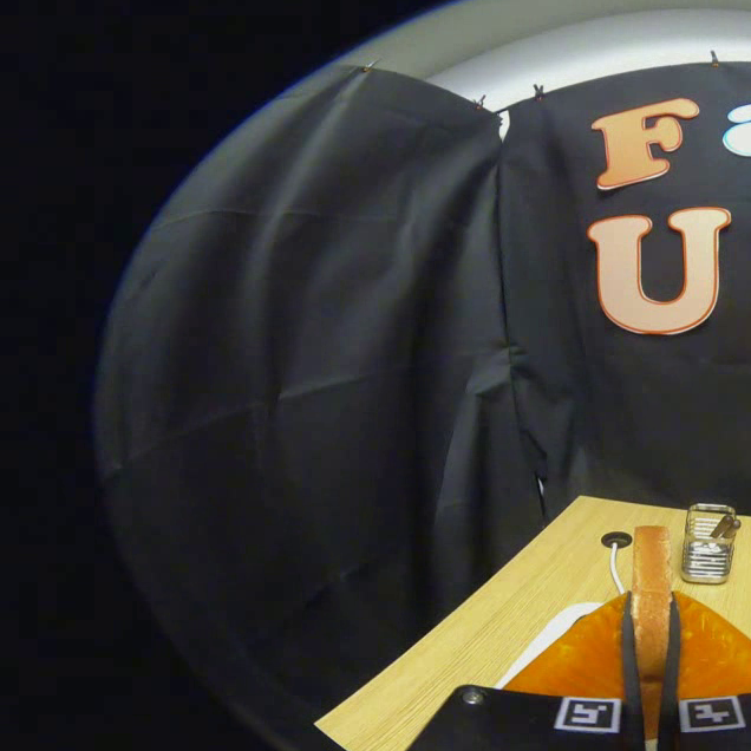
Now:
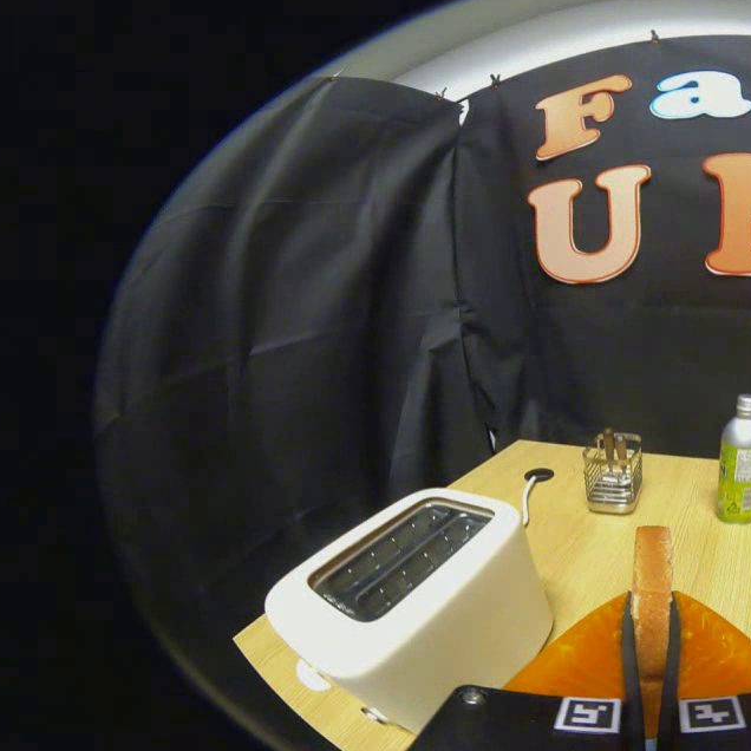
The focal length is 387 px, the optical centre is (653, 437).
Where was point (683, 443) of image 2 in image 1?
out of view
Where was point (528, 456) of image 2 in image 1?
[596, 516]
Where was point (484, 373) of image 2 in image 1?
[535, 421]
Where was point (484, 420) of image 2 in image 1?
[534, 471]
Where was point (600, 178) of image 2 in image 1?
[673, 219]
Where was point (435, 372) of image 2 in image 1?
[482, 419]
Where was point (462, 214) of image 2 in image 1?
[509, 243]
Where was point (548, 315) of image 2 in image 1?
[606, 363]
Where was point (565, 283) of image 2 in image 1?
[631, 333]
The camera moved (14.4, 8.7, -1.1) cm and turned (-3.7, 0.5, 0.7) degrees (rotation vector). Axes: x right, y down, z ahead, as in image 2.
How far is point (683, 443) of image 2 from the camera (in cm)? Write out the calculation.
In image 1: out of view, so can't triangulate
Depth ≈ 88.2 cm
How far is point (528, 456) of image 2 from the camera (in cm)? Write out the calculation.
In image 1: (596, 516)
Lens distortion: too large to triangulate
Depth ≈ 76.8 cm
